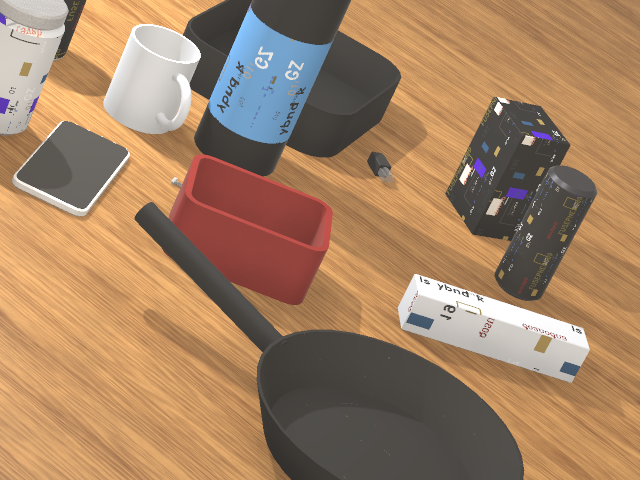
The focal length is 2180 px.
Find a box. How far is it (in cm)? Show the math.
Position in the image: (492, 328)
Edges: (402, 299), (584, 358)
Size in the image = sqrt((584 - 402)^2 + (358 - 299)^2) = 191 px
True size: about 18.1 cm
Depth = focal length * true size / size in the image = 2180 * 18.1 / 191 = 206.6 cm
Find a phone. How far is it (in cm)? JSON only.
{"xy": [71, 168], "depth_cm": 201.2}
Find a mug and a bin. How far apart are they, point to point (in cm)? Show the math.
Mug: at (153, 80), depth: about 212.0 cm
Bin: at (247, 242), depth: about 195.0 cm
Gap across the image: about 18.5 cm
Depth gap = 212.0 - 195.0 = 17.0 cm
Total distance = sqrt(gap across the image^2 + depth gap^2) = sqrt(18.5^2 + 17.0^2) = 25.1 cm
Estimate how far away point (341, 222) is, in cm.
215.6
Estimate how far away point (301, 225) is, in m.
2.047
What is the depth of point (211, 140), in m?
2.152
